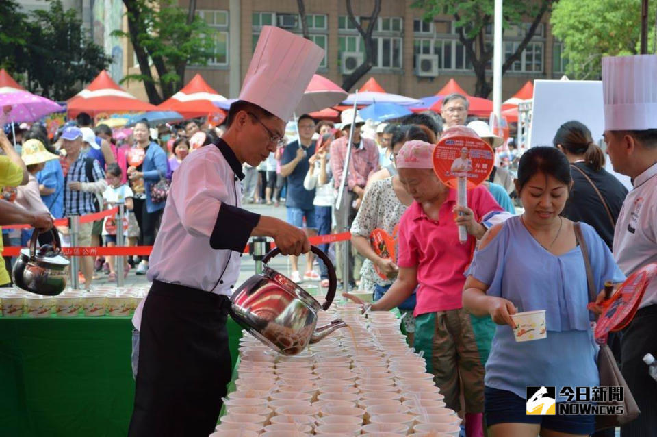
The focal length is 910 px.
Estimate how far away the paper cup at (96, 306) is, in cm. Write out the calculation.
Opposite edges: (94, 293), (94, 316)
Physical span ≈ 13.3 cm
Span in the image = 316 - 293 = 23 px
Distance from the camera = focal length * physical span / span in the image = 910 * 13.3 / 23 = 526.2 cm
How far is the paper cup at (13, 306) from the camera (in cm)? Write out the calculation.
Opposite edges: (0, 305), (24, 305)
Physical span ≈ 13.9 cm
Span in the image = 24 - 0 = 24 px
Distance from the camera = focal length * physical span / span in the image = 910 * 13.9 / 24 = 527.0 cm
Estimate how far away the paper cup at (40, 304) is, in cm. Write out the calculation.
Opposite edges: (24, 306), (52, 306)
Physical span ≈ 16.5 cm
Span in the image = 52 - 24 = 28 px
Distance from the camera = focal length * physical span / span in the image = 910 * 16.5 / 28 = 536.2 cm
